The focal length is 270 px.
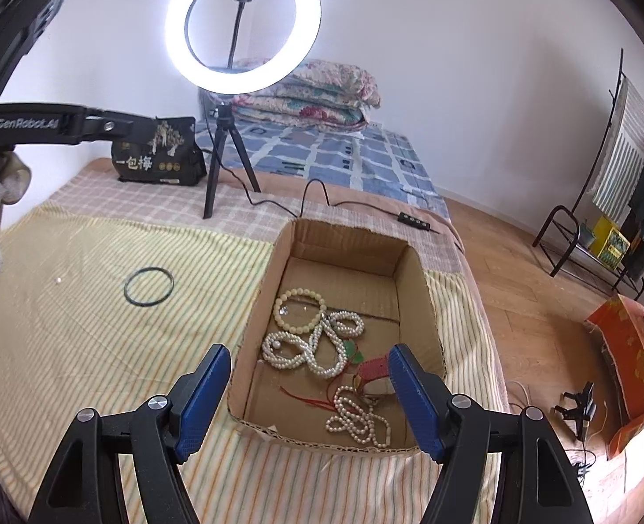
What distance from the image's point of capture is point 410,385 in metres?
0.09

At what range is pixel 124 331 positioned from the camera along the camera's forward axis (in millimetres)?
236

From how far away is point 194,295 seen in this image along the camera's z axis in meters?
0.30

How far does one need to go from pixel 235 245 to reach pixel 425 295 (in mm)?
262

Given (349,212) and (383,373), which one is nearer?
(383,373)

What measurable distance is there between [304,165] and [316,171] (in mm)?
53

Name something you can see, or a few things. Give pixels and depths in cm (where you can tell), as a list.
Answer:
- cream bead bracelet (299, 310)
- open cardboard box (426, 293): 28.2 cm
- small red pouch (372, 368): 20.6 cm

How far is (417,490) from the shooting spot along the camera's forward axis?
6.71 inches

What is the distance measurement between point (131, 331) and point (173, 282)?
0.284ft

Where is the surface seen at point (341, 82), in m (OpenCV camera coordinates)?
(0.084, -0.700, 0.889)

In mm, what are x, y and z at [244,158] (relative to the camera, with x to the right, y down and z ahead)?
(-141, -192, 460)

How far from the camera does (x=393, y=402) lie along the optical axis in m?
0.23

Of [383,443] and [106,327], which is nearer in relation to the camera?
[383,443]

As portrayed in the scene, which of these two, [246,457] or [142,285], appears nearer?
[246,457]

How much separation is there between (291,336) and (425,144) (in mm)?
1562

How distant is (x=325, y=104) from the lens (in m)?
0.99

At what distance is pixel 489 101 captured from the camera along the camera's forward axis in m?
1.17

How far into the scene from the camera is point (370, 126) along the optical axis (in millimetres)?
1391
